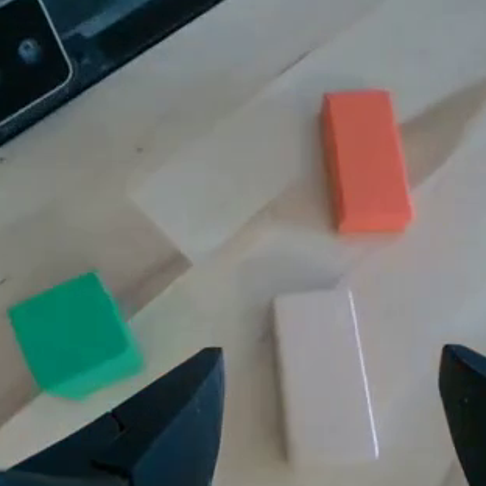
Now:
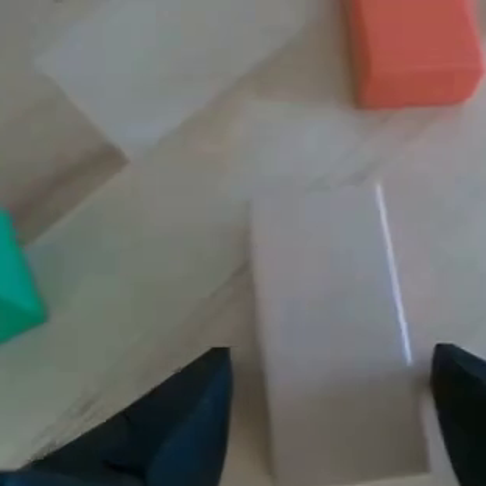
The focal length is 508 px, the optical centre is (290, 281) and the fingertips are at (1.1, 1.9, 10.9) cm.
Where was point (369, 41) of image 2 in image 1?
[344, 197]
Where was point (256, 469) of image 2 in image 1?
[274, 459]
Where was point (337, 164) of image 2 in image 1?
[323, 269]
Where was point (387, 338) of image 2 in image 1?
[357, 388]
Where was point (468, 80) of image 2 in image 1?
[402, 222]
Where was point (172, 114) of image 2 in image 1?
[219, 232]
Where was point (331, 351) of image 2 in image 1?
[324, 395]
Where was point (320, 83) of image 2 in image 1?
[312, 213]
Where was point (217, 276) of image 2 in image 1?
[249, 341]
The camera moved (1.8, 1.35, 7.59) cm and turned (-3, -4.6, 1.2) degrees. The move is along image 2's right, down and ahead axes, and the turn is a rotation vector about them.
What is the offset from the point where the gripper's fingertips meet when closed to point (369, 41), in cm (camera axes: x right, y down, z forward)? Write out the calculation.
Match in image 1: (344, 197)
Lens distortion: small
With the camera's turn undone = (344, 197) rotated by (3, 4.6, -1.2) degrees = (384, 167)
Disparity in y = 167 - 41 = 126 px
Pixels from centre = 167 - 281 = -114 px
Depth = (focal length * move down - pixels from centre * move ahead) / disparity = (508 * 1.35 - (-114) * 7.59) / 126 = (685.8 - (-865.26)) / 126 = 1551.06 / 126 = 12.3 cm
Right of the camera = (x - centre x) * depth / focal length = (369 - 290) * 12.3 / 508 = 1.9 cm
Down from the camera = (y - centre y) * depth / focal length = (41 - 281) * 12.3 / 508 = -5.8 cm
From the fingertips = (right, down, depth) - fingertips = (1.9, -5.8, 12.3) - (1.1, 1.9, 10.9) = (0.8, -7.7, 1.4) cm
If I closed now, would that point be between the fingertips? no
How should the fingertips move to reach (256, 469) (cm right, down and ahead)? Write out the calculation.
Match in image 1: (274, 459)
Lens distortion: small
With the camera's turn undone = (274, 459) rotated by (3, 4.6, -1.2) degrees = (318, 430)
Disparity in x = 318 - 256 = 62 px
Pixels from centre = 318 - 290 = 28 px
Depth = (focal length * move right - pixels from centre * move ahead) / disparity = (508 * 1.8 - 28 * 7.59) / 62 = (914.4 - 212.52) / 62 = 701.88 / 62 = 11.3 cm
Right of the camera = (x - centre x) * depth / focal length = (256 - 290) * 11.3 / 508 = -0.8 cm
Down from the camera = (y - centre y) * depth / focal length = (469 - 281) * 11.3 / 508 = 4.2 cm
From the fingertips = (right, down, depth) - fingertips = (-0.8, 4.2, 11.3) - (1.1, 1.9, 10.9) = (-1.9, 2.3, 0.4) cm
If I closed now, would that point be between the fingertips? no
